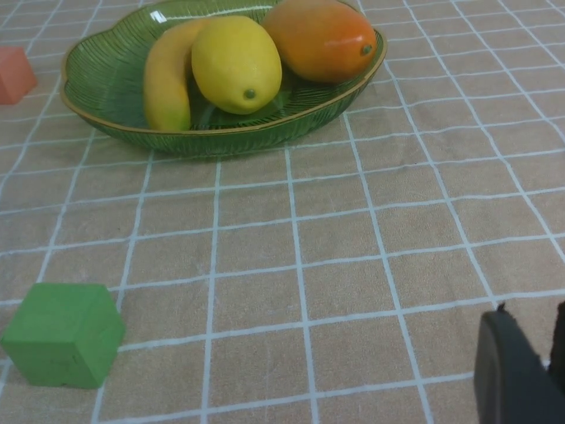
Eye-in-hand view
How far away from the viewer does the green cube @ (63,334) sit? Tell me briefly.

9.3 inches.

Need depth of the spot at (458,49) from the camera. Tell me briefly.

Looks like 18.9 inches.

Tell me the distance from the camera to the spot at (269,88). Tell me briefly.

Somewhere near 14.2 inches.

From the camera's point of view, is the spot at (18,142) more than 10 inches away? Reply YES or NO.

YES

